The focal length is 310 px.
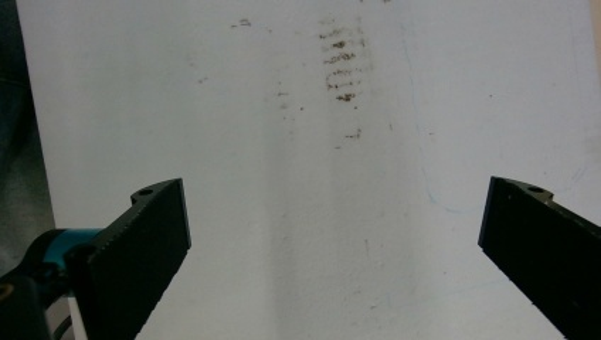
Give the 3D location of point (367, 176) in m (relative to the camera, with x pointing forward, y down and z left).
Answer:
(0.268, 0.006, -0.059)

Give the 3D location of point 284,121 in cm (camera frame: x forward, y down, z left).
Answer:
(25.6, -4.0, 1.3)

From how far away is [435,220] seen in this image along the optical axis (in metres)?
0.28

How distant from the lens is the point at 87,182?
23.2 centimetres

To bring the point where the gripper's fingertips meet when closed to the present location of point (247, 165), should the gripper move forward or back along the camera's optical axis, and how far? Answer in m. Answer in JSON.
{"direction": "forward", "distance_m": 0.139}

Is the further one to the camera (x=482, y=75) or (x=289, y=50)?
(x=482, y=75)

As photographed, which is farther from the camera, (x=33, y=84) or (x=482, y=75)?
(x=482, y=75)

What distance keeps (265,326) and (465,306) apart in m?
0.18

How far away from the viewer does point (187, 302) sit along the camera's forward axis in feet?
0.80

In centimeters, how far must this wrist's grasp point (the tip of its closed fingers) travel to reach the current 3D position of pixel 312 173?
14.7

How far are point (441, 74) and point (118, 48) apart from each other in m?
0.27

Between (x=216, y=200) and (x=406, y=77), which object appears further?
(x=406, y=77)

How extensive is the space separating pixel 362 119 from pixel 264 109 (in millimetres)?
84

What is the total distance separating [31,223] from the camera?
10.50 inches

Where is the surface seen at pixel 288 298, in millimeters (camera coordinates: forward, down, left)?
(257, 108, 10)

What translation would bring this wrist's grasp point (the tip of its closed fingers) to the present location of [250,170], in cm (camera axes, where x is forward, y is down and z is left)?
(13.9, -0.6, 4.9)

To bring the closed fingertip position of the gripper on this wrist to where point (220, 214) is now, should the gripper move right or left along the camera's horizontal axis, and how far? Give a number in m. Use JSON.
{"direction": "left", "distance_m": 0.073}

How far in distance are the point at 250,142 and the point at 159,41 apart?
0.10 metres

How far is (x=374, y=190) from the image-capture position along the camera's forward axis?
26.9 cm

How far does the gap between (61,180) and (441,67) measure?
1.074 feet

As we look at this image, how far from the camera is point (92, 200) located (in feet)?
0.76

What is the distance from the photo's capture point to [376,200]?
26.9 cm

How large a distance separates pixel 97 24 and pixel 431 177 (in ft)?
0.99

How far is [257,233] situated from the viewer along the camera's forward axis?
0.25 metres

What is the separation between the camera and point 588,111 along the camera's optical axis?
0.30 meters
